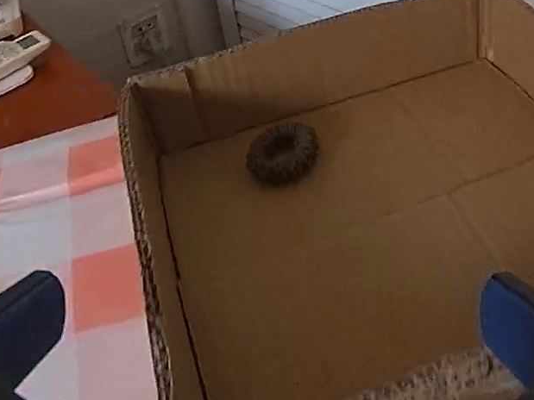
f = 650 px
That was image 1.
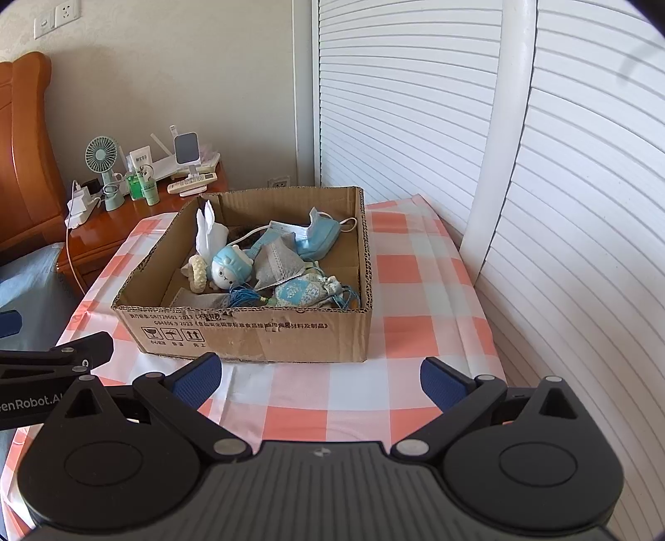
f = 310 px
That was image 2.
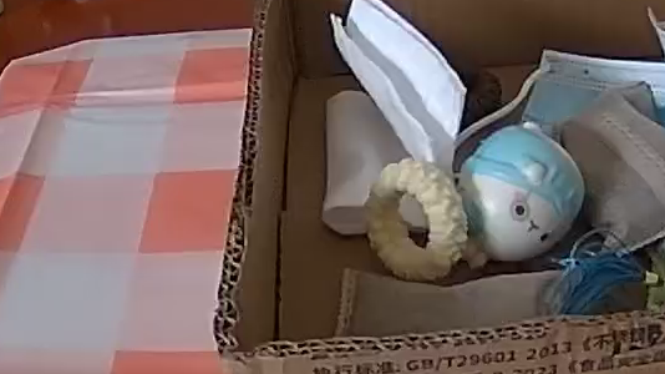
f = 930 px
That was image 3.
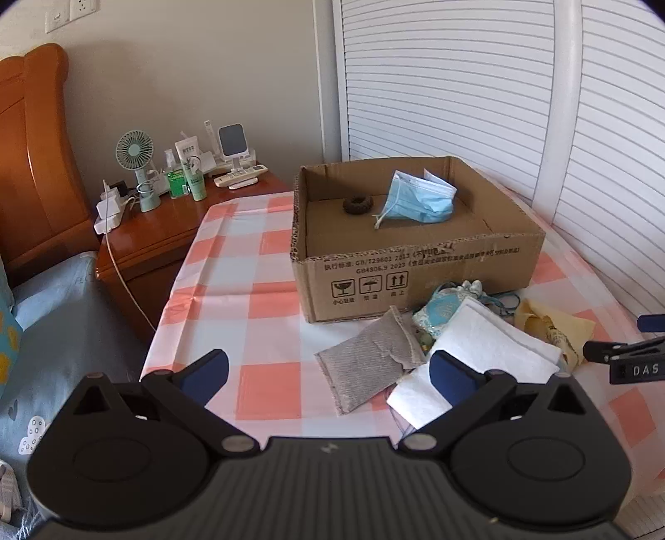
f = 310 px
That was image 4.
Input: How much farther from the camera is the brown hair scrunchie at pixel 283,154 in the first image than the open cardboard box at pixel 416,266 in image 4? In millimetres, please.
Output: 118 millimeters
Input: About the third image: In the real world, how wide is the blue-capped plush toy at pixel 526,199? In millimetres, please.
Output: About 44 millimeters
